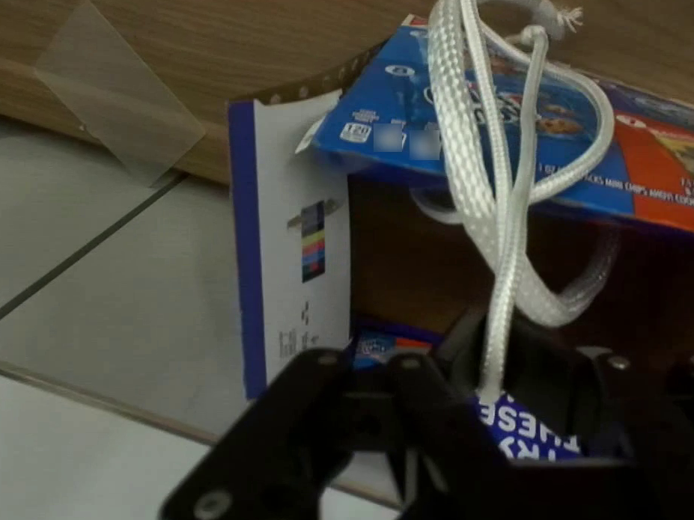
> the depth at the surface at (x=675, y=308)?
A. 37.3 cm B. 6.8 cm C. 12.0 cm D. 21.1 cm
A
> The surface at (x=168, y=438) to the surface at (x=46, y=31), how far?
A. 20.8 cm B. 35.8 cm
B
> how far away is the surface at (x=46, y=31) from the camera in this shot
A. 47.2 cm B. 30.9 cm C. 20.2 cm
A
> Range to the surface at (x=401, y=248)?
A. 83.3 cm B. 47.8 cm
B
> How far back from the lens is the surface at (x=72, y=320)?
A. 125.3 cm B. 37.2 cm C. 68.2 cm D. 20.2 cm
B
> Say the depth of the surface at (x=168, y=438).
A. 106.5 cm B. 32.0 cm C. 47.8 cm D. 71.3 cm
B
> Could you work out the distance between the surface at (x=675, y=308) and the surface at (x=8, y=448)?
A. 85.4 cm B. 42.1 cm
B
